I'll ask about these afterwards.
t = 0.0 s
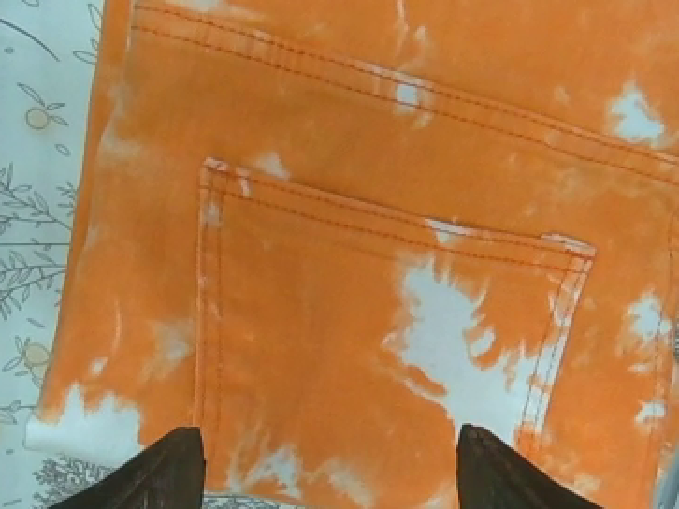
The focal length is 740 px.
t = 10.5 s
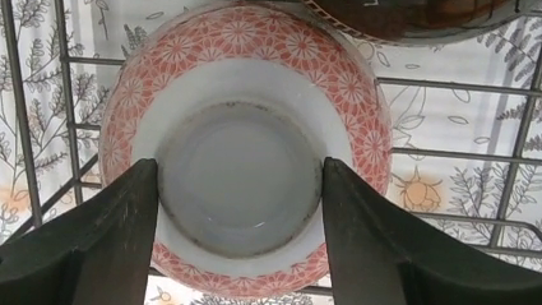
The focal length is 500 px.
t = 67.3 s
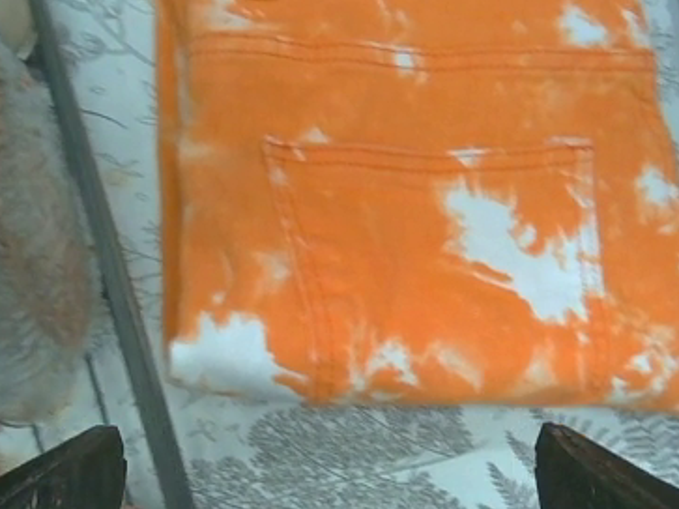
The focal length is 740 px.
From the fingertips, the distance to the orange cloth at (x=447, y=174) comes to 203 mm.
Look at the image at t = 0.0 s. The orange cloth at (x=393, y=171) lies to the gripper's right.
